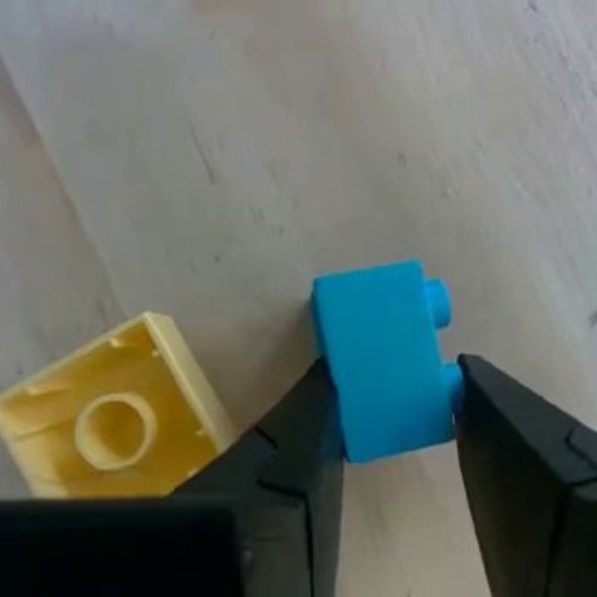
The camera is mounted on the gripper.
1. What would a ruler say the blue block at pixel (385, 373) is, lengthwise?
0.032 meters
2. From this photo, how wide is the blue block at pixel (385, 373)?
0.019 meters
3. What's the z-distance of the yellow block at pixel (113, 433) from the camera?
0.098 meters
4. How far is the blue block at pixel (385, 373) away from the yellow block at pixel (113, 433)?
0.051 meters
